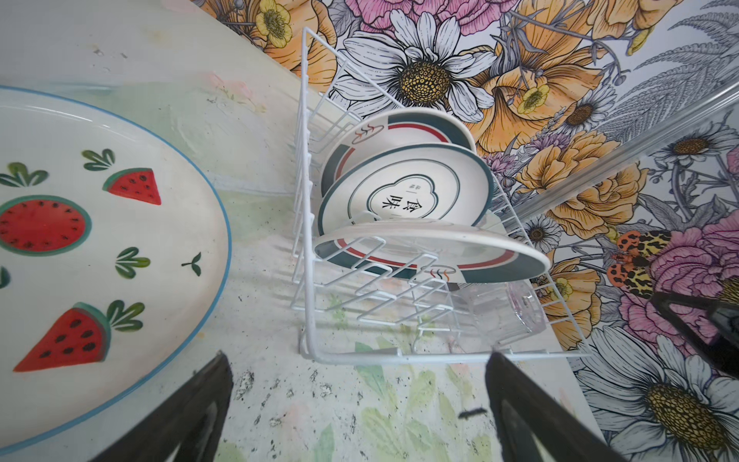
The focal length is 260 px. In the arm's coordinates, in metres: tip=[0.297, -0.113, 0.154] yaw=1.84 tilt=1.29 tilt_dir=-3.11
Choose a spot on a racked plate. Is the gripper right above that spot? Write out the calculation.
Racked plate: at (403, 200)
Going straight down, the gripper lands at: (229, 423)
Offset right in the image ≈ 0.076 m
Offset up in the image ≈ 0.154 m
Image right, in the arm's axes = (cos(yaw), sin(yaw)) = (cos(1.84), sin(1.84)) = (-0.266, 0.964)
Image up, in the arm's axes = (-sin(yaw), cos(yaw)) = (-0.964, -0.266)
Move = offset right · image right + offset up · image up = 0.076 · (-0.266, 0.964) + 0.154 · (-0.964, -0.266) = (-0.169, 0.032) m
Target = tip + move = (0.297, -0.113) + (-0.169, 0.032) = (0.128, -0.081) m
Distance to move = √((-0.169)² + 0.032²) = 0.172 m
Lined up (within 0.02 m)? 0.172 ≥ 0.02, so no
